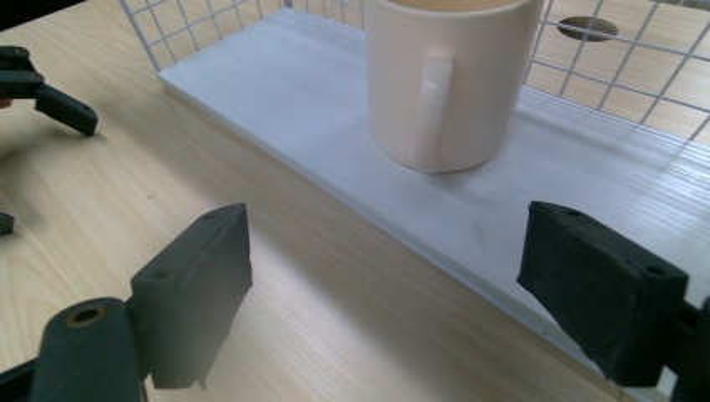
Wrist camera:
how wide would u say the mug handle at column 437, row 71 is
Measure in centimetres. 1.2 cm
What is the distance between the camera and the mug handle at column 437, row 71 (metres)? 0.153 m
